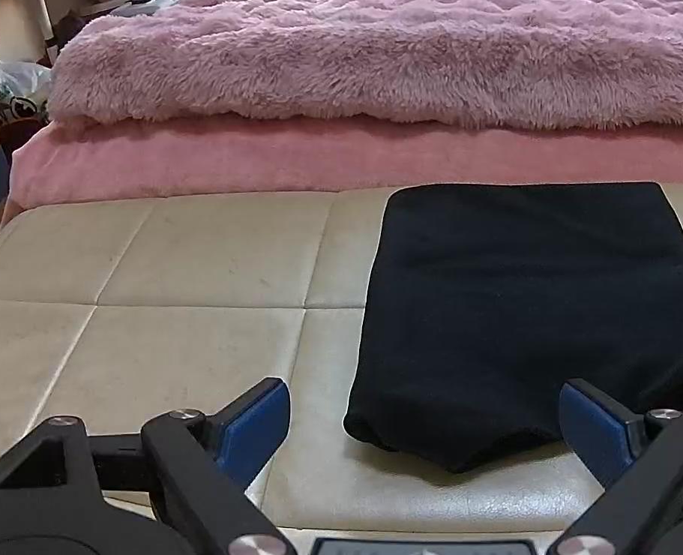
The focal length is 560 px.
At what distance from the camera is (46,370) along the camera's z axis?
40.9cm

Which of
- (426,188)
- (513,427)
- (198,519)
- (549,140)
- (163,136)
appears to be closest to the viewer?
(198,519)

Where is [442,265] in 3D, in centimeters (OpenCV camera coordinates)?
(6.9, -0.8, 38.0)

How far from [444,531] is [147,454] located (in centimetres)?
23.1

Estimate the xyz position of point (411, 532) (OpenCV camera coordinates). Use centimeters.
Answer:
(3.4, 13.8, 28.0)

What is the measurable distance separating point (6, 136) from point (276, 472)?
4.610 ft

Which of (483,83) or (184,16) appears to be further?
(184,16)

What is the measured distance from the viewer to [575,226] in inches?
15.33

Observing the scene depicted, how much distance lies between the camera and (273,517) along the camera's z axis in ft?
0.979

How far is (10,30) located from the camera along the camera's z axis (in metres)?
1.388

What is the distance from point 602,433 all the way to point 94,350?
40.2 cm

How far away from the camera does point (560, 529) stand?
0.864 feet

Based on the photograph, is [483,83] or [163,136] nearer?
[483,83]

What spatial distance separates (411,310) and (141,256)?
0.910ft

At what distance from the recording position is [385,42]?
0.527 meters

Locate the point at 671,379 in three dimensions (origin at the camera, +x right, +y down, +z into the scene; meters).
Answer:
(0.184, 0.060, 0.273)

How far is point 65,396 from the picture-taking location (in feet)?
1.266

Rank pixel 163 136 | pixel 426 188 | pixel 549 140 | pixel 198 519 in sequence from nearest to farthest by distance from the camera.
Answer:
pixel 198 519 < pixel 426 188 < pixel 549 140 < pixel 163 136

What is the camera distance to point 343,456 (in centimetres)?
32.2

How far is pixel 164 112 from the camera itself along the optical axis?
0.586 m

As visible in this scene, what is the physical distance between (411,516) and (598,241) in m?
0.235

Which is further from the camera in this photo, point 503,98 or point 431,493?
point 503,98

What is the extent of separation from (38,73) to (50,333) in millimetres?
1250
